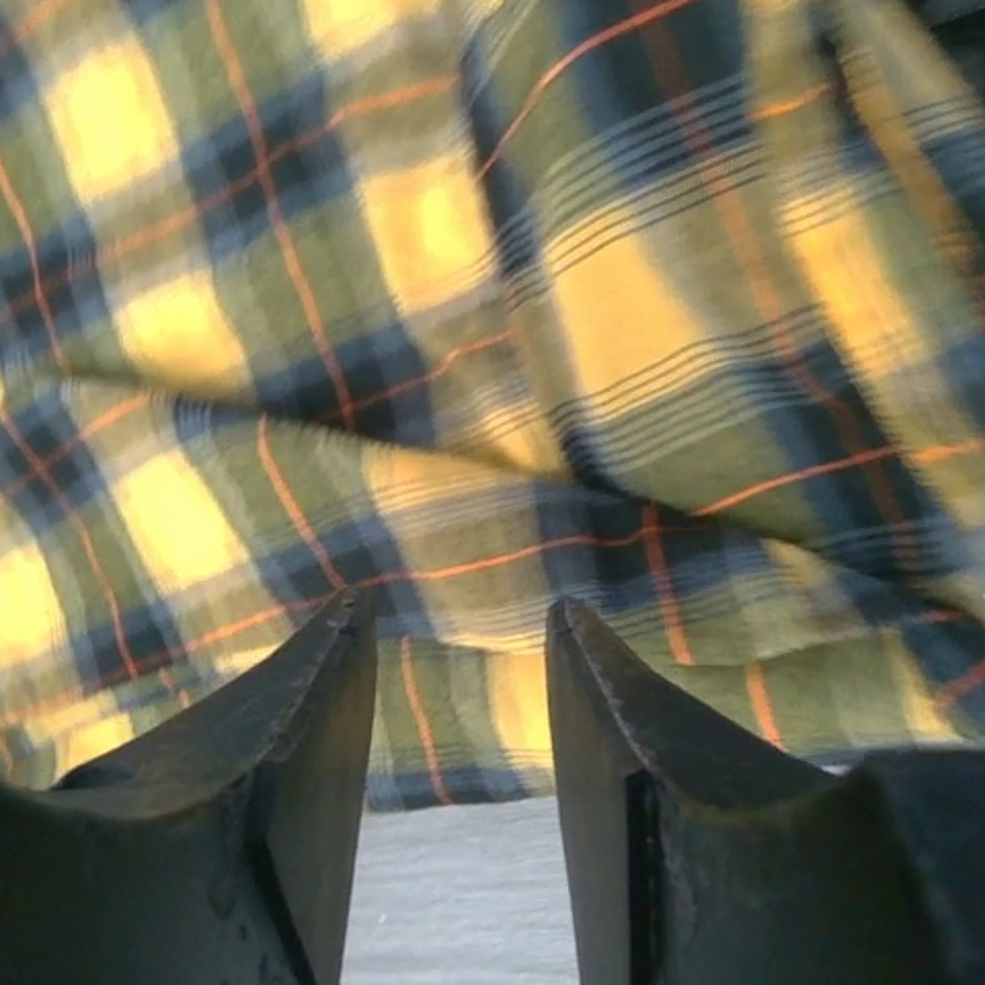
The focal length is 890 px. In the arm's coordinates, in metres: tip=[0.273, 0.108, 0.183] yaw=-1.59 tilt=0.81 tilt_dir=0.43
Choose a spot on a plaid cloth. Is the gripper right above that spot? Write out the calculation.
Plaid cloth: pixel (181, 312)
Spot straight below the gripper: (653, 494)
Offset right in the image: about -0.203 m
Offset up in the image: about 0.061 m
Image right, in the arm's axes = (cos(yaw), sin(yaw)) = (cos(-1.59), sin(-1.59)) = (-0.019, -1.000)
Image up, in the arm's axes = (-sin(yaw), cos(yaw)) = (1.000, -0.019)
Move = offset right * image right + offset up * image up = -0.203 * (-0.019, -1.000) + 0.061 * (1.000, -0.019) = (0.065, 0.202) m
Goal = tip + move = (0.273, 0.108) + (0.065, 0.202) = (0.338, 0.310) m
Distance to move = sqrt(0.065^2 + 0.202^2) = 0.212 m
Lined up (within 0.02 m)? 0.212 >= 0.02, so no
